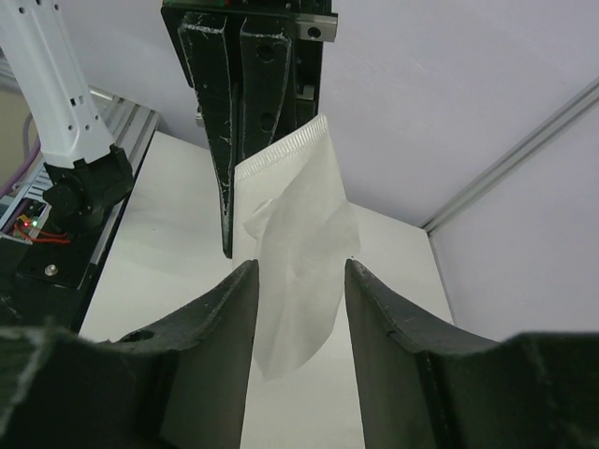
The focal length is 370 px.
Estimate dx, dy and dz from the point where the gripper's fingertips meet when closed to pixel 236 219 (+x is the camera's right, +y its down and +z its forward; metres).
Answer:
(-0.032, -0.020, 0.030)

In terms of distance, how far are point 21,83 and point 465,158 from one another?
0.810 m

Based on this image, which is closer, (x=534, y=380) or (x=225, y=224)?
(x=534, y=380)

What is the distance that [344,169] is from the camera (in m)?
0.862

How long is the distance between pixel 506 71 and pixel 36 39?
731mm

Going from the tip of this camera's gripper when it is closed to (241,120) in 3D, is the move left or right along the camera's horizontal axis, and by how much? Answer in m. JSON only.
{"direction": "left", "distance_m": 0.030}

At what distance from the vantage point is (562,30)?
0.628m

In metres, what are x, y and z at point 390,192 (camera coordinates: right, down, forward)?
(0.218, -0.086, 0.916)

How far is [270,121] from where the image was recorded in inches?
7.18

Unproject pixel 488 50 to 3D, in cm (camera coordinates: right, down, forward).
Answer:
(33.3, -31.9, 65.3)

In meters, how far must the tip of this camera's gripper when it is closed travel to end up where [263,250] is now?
0.020

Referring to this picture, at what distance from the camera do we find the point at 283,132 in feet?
0.677

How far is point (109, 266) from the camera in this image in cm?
51.4

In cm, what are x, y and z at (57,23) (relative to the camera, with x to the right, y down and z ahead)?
(-24.0, -19.8, 35.3)

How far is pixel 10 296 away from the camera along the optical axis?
16.96 inches

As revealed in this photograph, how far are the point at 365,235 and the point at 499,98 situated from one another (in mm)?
390

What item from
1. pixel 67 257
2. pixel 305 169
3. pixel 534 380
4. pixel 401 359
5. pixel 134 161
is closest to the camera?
pixel 534 380

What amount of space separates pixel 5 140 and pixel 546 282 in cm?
95.1

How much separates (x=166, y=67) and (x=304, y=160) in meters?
0.635

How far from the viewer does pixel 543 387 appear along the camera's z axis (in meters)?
0.031

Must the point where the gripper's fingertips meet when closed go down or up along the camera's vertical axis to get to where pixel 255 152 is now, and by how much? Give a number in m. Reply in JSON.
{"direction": "up", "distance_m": 0.055}

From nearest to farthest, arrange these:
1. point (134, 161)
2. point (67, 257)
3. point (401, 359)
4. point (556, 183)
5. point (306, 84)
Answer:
1. point (401, 359)
2. point (306, 84)
3. point (67, 257)
4. point (134, 161)
5. point (556, 183)

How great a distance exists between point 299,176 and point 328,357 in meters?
0.502

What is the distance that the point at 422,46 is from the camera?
0.648 m

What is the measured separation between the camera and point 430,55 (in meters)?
0.661

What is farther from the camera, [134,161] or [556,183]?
[556,183]

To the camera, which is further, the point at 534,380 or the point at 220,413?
the point at 220,413
